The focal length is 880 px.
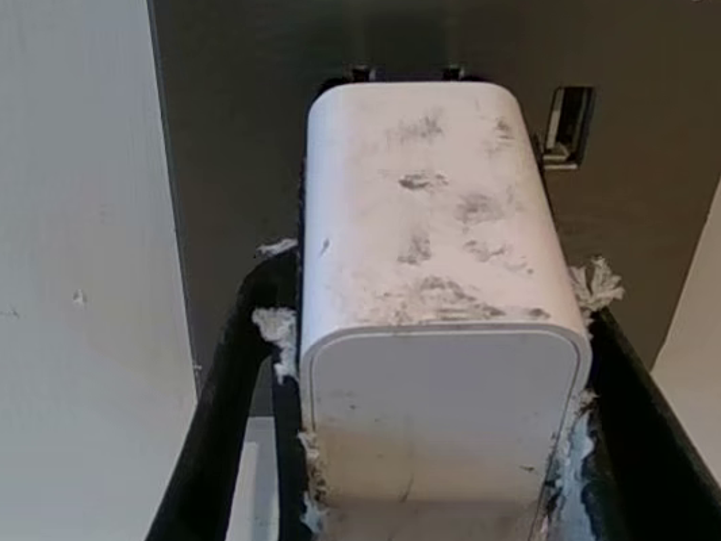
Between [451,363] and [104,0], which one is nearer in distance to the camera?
[451,363]

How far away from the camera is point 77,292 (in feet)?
0.496

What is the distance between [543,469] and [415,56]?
0.056 m

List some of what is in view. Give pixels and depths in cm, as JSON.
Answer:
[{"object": "small white cube-shaped adapter", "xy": [438, 325], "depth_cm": 8.5}]

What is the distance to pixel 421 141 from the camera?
0.106 m

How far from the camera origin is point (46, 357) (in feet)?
0.524

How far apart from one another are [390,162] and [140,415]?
9.1 cm

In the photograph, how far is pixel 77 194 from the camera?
0.140 meters

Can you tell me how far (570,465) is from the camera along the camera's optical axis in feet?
0.310

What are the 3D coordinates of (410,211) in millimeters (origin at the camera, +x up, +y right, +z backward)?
(6, 5, -97)

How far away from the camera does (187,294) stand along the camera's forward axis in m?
0.141

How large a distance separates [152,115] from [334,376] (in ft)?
0.203

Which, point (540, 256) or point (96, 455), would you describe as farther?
point (96, 455)

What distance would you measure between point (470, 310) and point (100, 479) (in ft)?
0.399

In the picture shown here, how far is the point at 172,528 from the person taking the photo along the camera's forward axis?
8.0 centimetres

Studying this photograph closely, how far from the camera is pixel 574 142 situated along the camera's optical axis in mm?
128

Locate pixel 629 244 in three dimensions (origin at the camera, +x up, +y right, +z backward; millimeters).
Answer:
(4, 42, -139)

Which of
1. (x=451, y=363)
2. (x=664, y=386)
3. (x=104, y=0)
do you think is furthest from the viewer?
(x=664, y=386)
